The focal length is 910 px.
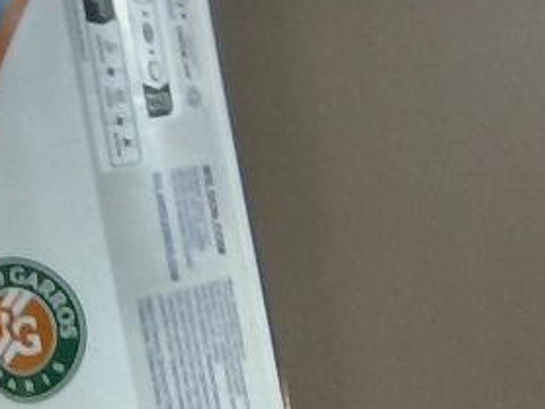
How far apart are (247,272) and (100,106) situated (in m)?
0.051

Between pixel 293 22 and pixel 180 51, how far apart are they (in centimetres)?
8.2

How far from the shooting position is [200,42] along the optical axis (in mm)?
200

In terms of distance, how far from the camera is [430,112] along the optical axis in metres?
0.277

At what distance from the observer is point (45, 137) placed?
179 millimetres

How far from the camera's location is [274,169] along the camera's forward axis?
0.267 metres

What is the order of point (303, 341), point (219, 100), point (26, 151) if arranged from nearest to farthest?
point (26, 151)
point (219, 100)
point (303, 341)

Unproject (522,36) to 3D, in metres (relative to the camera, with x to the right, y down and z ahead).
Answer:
(0.075, -0.051, 0.283)

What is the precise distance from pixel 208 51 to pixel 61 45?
36 mm

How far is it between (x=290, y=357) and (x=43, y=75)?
4.84 inches

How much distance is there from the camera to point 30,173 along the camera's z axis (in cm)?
17.9

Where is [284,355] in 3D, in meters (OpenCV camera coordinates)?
(0.003, 0.044, 0.266)

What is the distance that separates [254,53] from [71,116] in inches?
3.80

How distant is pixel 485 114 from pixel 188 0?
117mm

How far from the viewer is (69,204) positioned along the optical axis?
18.0 cm

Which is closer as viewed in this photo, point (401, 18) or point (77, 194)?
point (77, 194)

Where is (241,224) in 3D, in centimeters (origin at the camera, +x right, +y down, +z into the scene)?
(-0.7, 0.4, 20.4)

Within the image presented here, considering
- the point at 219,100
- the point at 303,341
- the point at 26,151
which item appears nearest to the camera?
the point at 26,151

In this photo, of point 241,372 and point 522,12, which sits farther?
point 522,12

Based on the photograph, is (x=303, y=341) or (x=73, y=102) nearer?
(x=73, y=102)

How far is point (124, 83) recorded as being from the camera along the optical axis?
18.4 cm

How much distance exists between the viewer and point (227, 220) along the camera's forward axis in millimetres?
199

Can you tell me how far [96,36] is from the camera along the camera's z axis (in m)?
0.182
